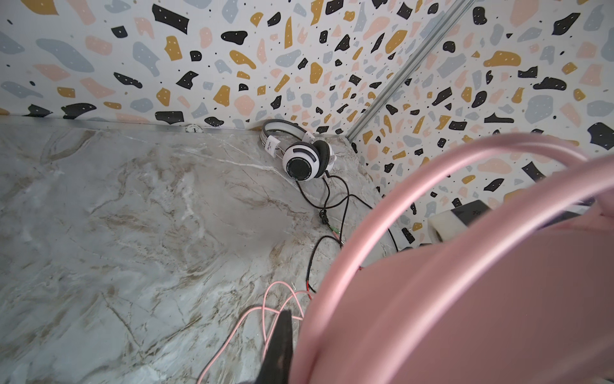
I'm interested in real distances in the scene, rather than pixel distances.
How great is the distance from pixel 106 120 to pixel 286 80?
405 mm

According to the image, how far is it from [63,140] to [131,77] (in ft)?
0.498

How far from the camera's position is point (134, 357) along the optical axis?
29.0 cm

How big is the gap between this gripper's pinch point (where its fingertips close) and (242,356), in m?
0.332

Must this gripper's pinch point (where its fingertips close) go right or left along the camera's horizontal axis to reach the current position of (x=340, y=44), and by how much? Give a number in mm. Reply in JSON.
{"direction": "right", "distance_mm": 95}

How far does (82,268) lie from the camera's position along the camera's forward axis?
1.001 ft

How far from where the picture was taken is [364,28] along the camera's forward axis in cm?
53.8

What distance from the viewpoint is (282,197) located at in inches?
21.85

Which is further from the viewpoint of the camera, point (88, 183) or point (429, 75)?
point (429, 75)

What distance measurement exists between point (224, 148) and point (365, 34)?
0.452m

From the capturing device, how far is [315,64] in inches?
22.08

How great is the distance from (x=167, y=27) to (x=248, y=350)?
1.726 ft

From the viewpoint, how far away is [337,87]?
2.194 ft

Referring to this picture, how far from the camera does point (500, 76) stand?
1.892ft

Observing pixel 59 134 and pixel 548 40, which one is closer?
pixel 59 134

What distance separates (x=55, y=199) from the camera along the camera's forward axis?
1.071ft

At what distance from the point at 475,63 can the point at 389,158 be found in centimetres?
33.9

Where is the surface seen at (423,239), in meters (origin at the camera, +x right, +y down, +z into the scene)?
(0.441, 0.128, 0.785)

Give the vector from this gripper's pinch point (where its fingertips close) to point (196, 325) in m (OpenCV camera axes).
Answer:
(-0.168, 0.131, 0.246)

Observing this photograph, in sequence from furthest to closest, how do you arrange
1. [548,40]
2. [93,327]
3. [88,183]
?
[548,40] > [88,183] > [93,327]

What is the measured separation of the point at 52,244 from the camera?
0.990 ft

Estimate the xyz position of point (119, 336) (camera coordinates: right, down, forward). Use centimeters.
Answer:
(-25.0, 17.0, 29.2)

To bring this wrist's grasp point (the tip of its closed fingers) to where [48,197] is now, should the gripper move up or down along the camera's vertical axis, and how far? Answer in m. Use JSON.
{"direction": "up", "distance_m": 0.058}

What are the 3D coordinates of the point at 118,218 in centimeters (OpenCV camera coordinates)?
(-30.5, 2.4, 35.5)

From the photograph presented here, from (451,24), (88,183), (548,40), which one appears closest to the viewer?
(88,183)

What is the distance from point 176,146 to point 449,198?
80.0cm
